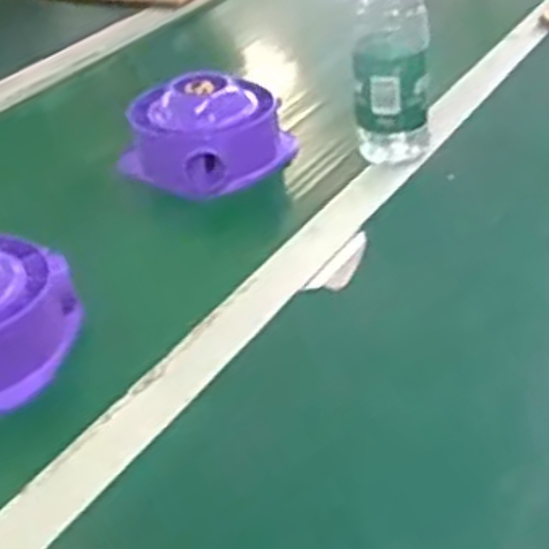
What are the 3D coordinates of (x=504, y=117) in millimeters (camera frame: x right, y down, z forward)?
(203, -138, 881)

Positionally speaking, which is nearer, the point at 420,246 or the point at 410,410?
the point at 410,410

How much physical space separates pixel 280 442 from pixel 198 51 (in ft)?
3.546

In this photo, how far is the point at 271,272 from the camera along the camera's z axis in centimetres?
70.6

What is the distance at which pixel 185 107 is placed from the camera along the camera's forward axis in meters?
0.840

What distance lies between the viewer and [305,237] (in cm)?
74.7

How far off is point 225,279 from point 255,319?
15.0cm

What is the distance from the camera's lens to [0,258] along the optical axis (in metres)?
0.668

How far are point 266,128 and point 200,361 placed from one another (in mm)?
293

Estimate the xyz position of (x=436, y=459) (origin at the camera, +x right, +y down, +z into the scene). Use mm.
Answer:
(89, 100, 566)

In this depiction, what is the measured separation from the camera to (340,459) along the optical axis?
564 millimetres

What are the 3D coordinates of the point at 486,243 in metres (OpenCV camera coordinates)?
(0.154, -0.023, 0.734)

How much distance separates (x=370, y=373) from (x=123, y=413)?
148 millimetres

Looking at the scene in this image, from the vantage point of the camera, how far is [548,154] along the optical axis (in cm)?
83.8

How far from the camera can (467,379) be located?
61.5 centimetres

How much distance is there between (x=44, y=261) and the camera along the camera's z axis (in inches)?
26.49

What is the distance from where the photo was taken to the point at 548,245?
2.404ft

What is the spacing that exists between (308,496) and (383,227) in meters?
0.260

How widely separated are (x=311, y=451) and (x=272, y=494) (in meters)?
0.040
